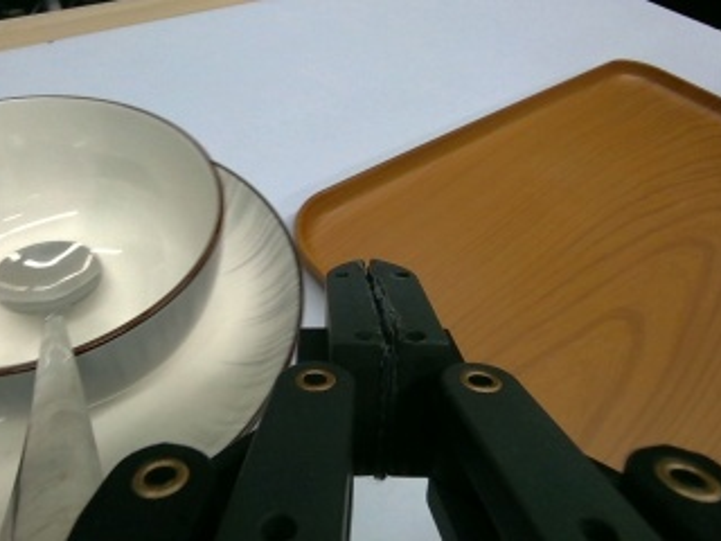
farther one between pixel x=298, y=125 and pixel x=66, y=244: pixel x=298, y=125
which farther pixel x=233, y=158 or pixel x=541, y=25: pixel x=541, y=25
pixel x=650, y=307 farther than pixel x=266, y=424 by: 19 centimetres
